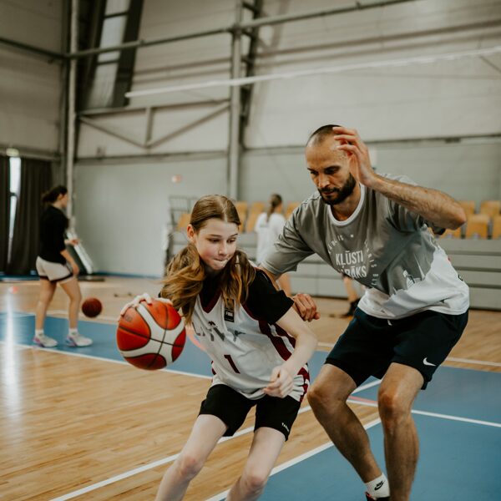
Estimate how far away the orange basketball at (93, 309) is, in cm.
817.2
